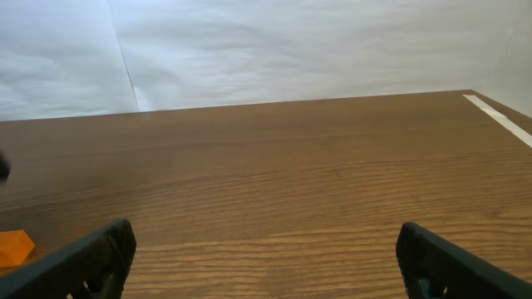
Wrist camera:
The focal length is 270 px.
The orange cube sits 28.6 centimetres from the camera.
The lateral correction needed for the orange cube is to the left.
